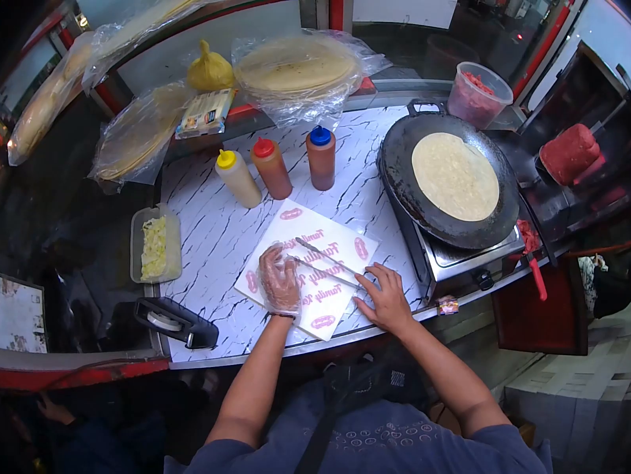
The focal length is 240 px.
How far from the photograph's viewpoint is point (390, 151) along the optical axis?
1.471 ft

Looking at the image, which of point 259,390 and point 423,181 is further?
point 423,181

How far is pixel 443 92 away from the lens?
0.673 m

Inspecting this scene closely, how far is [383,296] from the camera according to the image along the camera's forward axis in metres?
0.458

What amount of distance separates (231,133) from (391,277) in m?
0.613

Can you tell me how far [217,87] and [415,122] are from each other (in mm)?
433

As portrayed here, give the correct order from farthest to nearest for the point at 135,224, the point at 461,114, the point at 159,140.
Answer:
1. the point at 461,114
2. the point at 135,224
3. the point at 159,140

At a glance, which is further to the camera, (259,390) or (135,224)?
(135,224)

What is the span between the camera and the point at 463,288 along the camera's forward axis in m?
0.452

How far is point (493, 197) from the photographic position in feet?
1.376

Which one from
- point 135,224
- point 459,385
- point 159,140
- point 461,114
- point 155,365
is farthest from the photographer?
point 461,114

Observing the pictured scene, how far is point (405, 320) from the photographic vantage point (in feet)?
1.469

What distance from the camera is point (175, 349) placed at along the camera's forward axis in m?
0.510

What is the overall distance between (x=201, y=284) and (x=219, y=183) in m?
0.280

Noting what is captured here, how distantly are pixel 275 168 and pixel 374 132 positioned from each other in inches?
13.59

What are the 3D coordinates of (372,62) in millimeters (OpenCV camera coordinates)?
(95, -313, 342)

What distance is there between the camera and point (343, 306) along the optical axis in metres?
0.514

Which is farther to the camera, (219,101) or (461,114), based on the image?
(461,114)

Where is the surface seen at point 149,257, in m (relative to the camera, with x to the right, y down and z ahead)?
(-0.461, 0.050, 0.554)

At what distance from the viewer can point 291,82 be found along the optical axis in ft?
1.112

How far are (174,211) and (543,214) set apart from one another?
113.9 cm

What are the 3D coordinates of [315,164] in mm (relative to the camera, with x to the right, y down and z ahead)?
(-1, -153, 501)

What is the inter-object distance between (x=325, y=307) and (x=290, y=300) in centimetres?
9.5
